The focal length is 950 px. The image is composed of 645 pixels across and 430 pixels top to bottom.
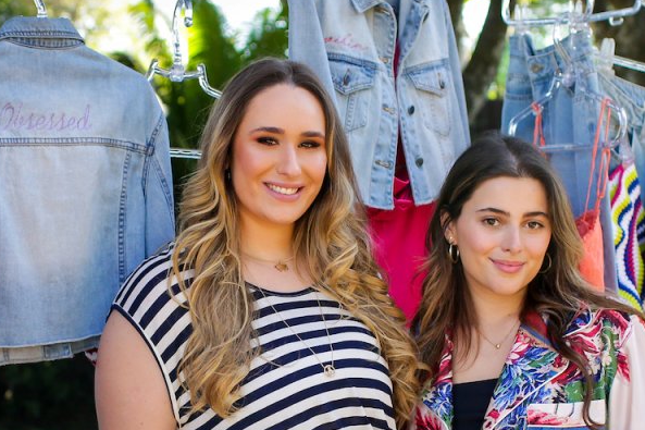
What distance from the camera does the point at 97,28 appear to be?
1164 inches

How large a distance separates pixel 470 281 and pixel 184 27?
122cm

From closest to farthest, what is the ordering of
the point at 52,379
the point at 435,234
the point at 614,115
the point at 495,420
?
1. the point at 495,420
2. the point at 435,234
3. the point at 614,115
4. the point at 52,379

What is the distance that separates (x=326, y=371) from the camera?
212 centimetres

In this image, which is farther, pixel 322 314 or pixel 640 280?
pixel 640 280

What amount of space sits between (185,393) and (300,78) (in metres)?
0.82

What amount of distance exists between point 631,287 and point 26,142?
184 centimetres

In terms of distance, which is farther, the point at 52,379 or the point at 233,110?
the point at 52,379

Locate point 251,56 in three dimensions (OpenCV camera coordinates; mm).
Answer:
(-487, -1103, 6674)

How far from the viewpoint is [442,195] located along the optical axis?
257cm

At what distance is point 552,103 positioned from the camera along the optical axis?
3.23 meters

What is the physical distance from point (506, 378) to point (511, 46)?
5.12 feet

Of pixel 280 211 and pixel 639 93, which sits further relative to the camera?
pixel 639 93

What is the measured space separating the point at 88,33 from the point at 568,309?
87.3 ft

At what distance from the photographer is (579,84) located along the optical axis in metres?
3.06

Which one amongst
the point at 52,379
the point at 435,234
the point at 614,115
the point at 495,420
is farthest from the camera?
the point at 52,379

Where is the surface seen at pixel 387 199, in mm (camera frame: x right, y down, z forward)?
(209, -48, 3020)

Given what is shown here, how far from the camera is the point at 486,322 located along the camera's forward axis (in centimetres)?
239

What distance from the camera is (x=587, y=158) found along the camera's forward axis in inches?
119

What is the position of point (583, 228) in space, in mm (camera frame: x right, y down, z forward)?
(781, 39, 2785)

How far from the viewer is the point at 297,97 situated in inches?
90.9

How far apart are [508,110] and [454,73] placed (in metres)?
0.28

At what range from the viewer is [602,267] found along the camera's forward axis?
278 centimetres
